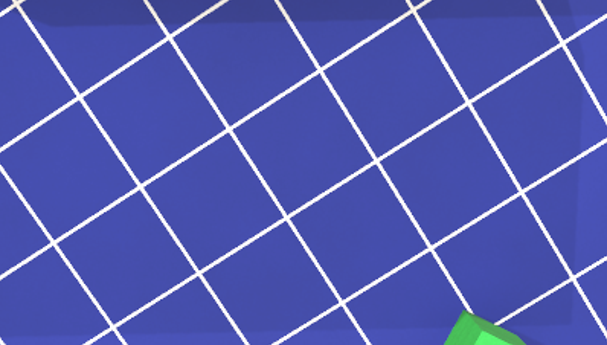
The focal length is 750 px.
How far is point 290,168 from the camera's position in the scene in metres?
0.203

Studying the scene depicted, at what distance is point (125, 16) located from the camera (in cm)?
19.4

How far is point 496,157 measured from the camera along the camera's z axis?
0.206 m

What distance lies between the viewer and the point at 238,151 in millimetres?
201

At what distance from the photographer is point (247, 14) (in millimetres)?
196

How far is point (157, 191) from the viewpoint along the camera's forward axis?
20.1cm

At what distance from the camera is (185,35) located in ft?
0.643

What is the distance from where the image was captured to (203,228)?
0.203m

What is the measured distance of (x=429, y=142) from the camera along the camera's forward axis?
0.205 meters
